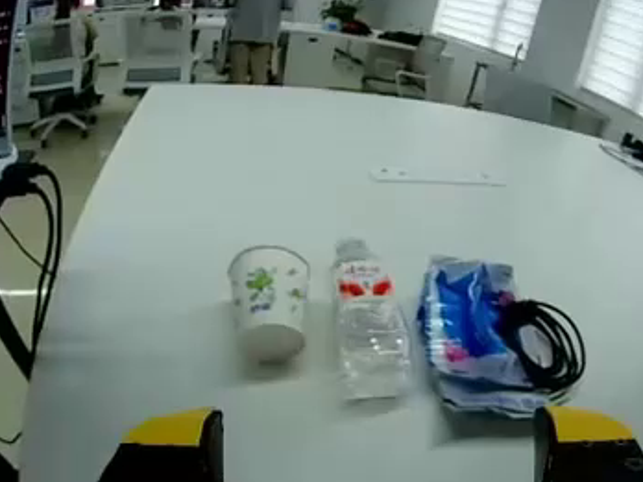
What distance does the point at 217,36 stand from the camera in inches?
109.03

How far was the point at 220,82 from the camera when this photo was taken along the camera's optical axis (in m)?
2.886

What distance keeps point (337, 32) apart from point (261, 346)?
11.847ft

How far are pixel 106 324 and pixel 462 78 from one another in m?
4.228

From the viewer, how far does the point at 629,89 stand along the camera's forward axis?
203.4 cm

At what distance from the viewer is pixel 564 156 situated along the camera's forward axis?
1042 millimetres

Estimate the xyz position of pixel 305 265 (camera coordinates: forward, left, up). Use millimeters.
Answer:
(355, 14, -22)

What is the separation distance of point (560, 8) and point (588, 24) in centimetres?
37.6

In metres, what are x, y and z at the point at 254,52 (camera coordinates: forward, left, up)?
(2.764, 0.561, 1.446)

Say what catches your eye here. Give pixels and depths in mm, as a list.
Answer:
- flat pale strip (438, 178): 693 mm

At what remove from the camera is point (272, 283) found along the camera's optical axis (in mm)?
312

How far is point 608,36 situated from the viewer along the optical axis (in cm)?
211.2

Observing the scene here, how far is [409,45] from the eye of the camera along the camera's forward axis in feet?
11.019

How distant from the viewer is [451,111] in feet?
3.860

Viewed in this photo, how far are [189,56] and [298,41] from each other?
1087 mm

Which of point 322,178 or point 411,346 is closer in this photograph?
point 411,346

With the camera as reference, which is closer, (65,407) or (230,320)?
(65,407)

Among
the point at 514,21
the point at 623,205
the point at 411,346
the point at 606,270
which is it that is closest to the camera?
the point at 411,346
